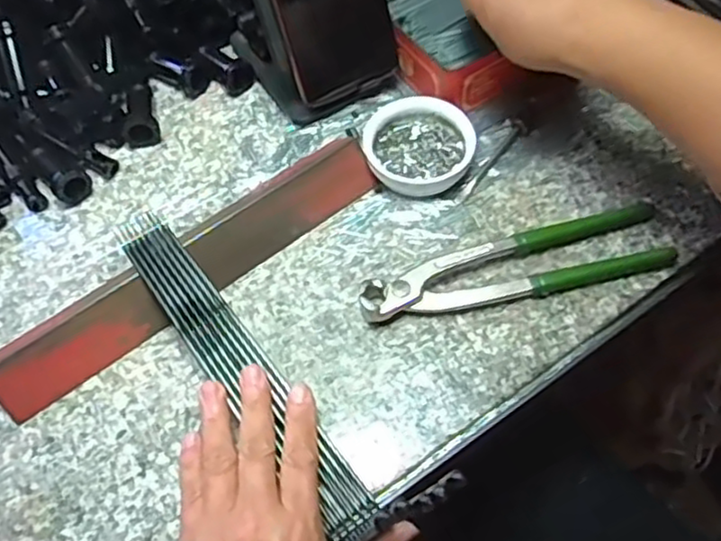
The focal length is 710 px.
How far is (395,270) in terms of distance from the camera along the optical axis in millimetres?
451

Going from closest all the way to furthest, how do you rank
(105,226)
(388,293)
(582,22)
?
(582,22) → (388,293) → (105,226)

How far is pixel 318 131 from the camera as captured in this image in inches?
20.09

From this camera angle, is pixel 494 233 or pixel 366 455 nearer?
pixel 366 455

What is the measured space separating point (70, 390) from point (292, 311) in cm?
13.4

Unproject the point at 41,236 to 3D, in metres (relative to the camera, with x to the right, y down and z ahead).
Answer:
(-0.207, -0.022, 0.478)

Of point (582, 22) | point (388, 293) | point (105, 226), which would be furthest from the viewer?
point (105, 226)

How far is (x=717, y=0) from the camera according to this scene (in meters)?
0.60

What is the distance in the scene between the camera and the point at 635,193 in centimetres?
47.5

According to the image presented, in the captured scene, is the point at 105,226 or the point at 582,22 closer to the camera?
the point at 582,22

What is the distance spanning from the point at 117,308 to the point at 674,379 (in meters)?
0.77

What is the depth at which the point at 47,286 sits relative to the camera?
0.46 metres

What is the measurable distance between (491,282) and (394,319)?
0.223 feet

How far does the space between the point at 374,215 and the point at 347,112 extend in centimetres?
9.3

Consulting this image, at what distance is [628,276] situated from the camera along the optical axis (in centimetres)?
44.2

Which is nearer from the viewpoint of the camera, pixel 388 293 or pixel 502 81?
pixel 388 293

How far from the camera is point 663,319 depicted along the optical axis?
911 mm

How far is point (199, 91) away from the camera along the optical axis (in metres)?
0.54

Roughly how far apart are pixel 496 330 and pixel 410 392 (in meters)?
0.07

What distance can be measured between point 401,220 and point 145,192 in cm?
17.7

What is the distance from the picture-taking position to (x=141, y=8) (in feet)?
1.75

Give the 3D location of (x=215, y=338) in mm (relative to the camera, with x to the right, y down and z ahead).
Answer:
(-83, 39, 412)

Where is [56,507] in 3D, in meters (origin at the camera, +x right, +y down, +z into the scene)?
(-0.161, 0.127, 0.386)
